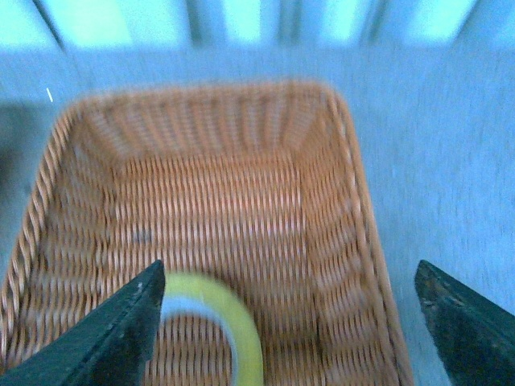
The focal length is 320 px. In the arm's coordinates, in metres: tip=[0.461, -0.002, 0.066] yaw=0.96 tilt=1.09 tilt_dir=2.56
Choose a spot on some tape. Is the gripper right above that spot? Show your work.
Tape: at (241, 330)
Spot straight below the gripper: (276, 341)
Gap right in the picture ≈ -0.020 m
Gap up in the picture ≈ -0.001 m
Picture right, in the arm's axes = (cos(yaw), sin(yaw)) = (cos(0.96), sin(0.96)) = (0.574, 0.819)
Picture up, in the arm's axes = (-sin(yaw), cos(yaw)) = (-0.819, 0.574)
Move = gap right × picture right + gap up × picture up = -0.020 × (0.574, 0.819) + (-0.001) × (-0.819, 0.574) = (-0.011, -0.017) m
Target = tip + move = (0.461, -0.002) + (-0.011, -0.017) = (0.450, -0.019) m
Length of the move = √((-0.011)² + (-0.017)²) = 0.02025 m
Lined up (within 0.02 m)? 0.02025 ≥ 0.02, so no
